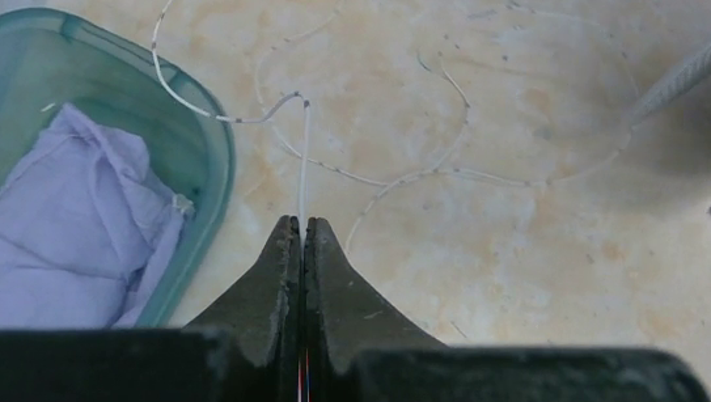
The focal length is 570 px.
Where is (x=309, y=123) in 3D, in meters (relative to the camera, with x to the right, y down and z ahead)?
(-0.035, -0.059, 0.423)

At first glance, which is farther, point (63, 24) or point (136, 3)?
point (136, 3)

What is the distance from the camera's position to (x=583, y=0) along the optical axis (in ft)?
1.36

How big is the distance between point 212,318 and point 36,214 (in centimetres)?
32.9

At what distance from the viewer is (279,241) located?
0.13 m

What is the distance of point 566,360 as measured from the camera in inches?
1.42

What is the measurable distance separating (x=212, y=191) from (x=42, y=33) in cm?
18.4

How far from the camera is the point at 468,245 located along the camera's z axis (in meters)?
0.39

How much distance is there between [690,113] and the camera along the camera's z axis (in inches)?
15.43

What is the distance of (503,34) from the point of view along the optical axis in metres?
0.42

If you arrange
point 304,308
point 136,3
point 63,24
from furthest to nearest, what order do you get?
point 136,3, point 63,24, point 304,308

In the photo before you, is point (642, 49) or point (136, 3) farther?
point (136, 3)

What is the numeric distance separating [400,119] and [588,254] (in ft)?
0.51

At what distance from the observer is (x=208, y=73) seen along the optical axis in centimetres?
44.2

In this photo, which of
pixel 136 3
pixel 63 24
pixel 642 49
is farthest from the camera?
pixel 136 3

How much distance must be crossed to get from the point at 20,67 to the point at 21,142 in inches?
2.50

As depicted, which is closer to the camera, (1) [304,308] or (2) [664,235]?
(1) [304,308]

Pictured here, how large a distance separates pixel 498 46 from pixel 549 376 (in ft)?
1.35

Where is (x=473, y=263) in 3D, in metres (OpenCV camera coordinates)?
(0.078, 0.041, 0.392)

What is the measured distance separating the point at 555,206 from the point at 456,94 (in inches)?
4.04

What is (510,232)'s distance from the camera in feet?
1.29

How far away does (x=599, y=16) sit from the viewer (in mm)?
411

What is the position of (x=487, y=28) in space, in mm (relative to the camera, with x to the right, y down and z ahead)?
(97, -128, 420)
